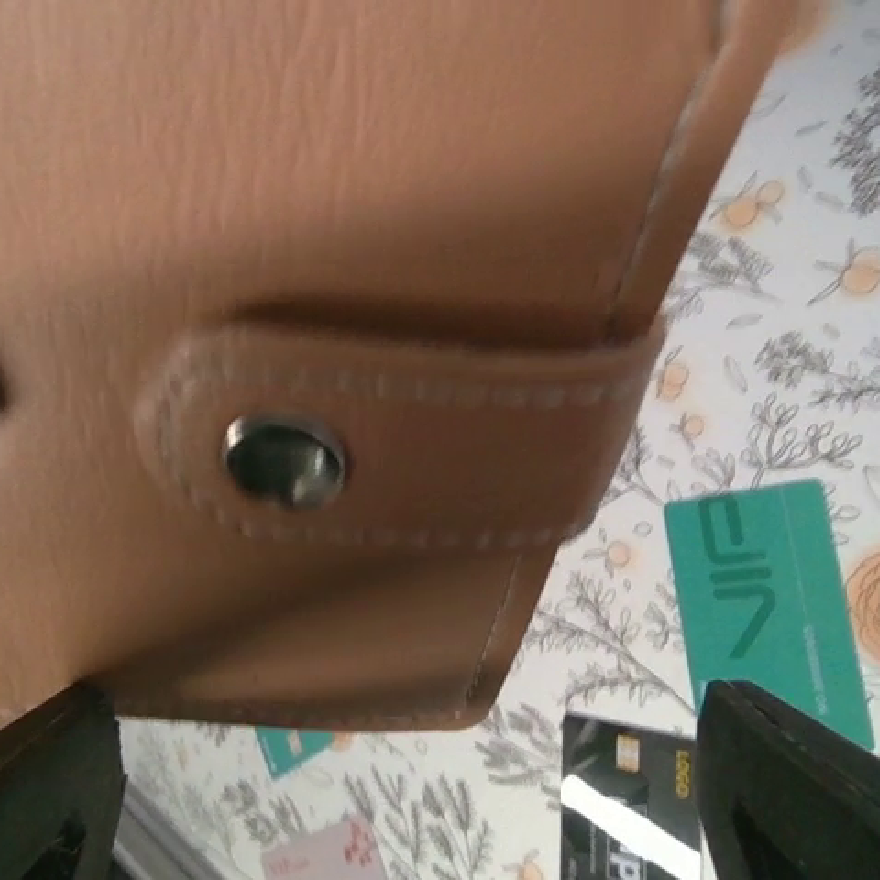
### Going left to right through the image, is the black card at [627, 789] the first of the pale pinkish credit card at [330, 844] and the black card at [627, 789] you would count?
no

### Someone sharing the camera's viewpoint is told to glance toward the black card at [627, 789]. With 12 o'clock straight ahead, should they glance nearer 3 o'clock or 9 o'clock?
3 o'clock

